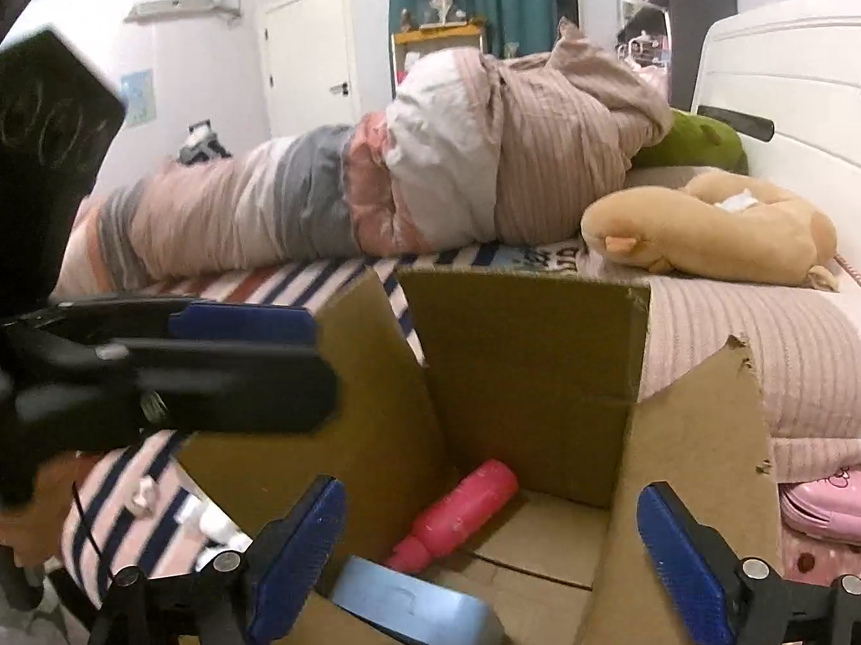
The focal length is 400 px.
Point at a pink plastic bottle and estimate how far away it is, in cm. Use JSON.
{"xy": [457, 513], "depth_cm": 24.1}
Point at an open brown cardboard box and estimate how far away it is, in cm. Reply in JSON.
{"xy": [527, 387], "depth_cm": 21.8}
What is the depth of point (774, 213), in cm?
35.1
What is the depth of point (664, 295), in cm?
33.1
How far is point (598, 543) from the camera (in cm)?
23.9
